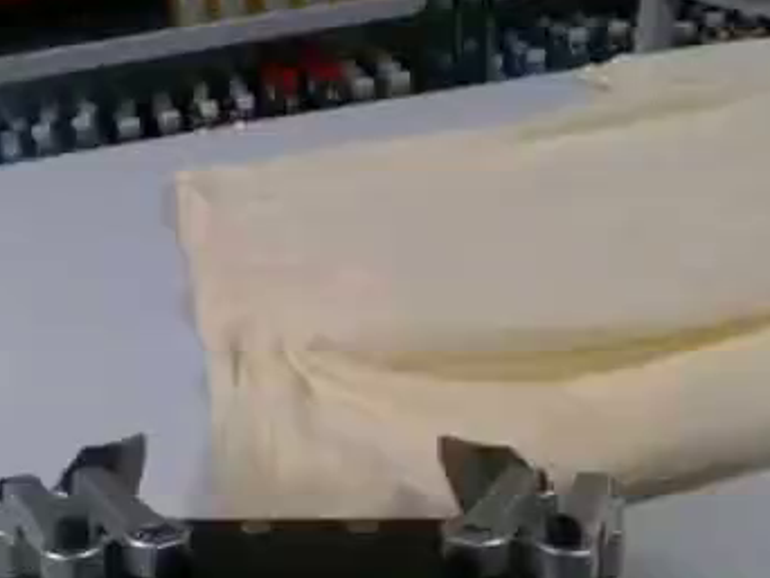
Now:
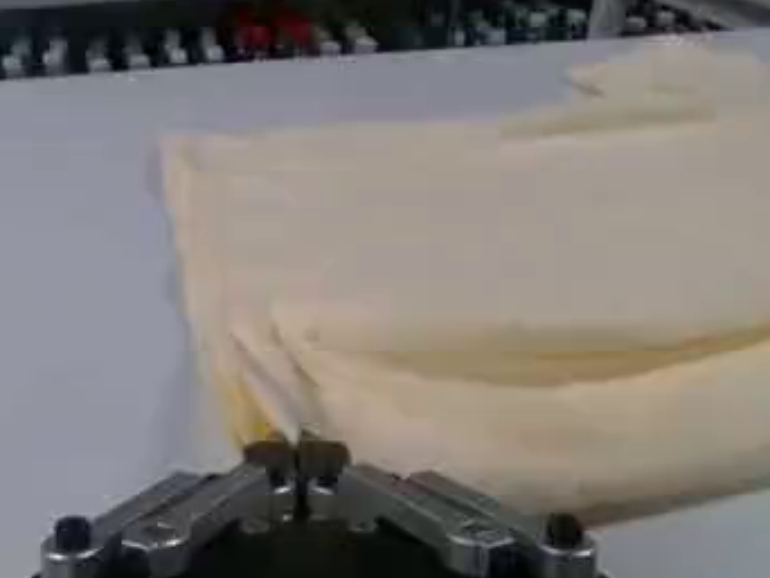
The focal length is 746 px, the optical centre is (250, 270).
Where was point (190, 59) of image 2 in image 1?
[221, 109]
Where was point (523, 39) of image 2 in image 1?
[564, 56]
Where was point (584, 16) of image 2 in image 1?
[628, 26]
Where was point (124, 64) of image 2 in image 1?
[154, 120]
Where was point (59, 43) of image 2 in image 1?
[88, 106]
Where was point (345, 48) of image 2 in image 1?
[379, 83]
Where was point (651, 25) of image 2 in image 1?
[701, 28]
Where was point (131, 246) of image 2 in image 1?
[186, 342]
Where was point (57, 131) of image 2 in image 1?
[92, 210]
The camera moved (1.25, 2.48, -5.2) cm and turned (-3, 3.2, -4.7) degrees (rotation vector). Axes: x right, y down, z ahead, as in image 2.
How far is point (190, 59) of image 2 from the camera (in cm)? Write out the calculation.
Same point in image 1: (221, 109)
Lens distortion: small
With the camera's turn undone = (221, 109) rotated by (3, -3.2, 4.7) degrees = (194, 63)
Disparity in x = 194 - 190 = 4 px, too small to triangulate
Depth ≈ 138.1 cm
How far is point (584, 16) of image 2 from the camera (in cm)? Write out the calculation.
Same point in image 1: (628, 26)
Lens distortion: small
With the camera's turn undone = (628, 26) rotated by (3, -3.2, 4.7) degrees = (603, 19)
Disparity in x = 603 - 584 = 19 px
Pixels from centre = 603 - 250 = 353 px
Depth = (focal length · move right - pixels from centre · move ahead) / disparity = (746 · 1.25 - 353 · (-5.2)) / 19 = (932.5 - (-1835.6)) / 19 = 2768.1 / 19 = 145.7 cm
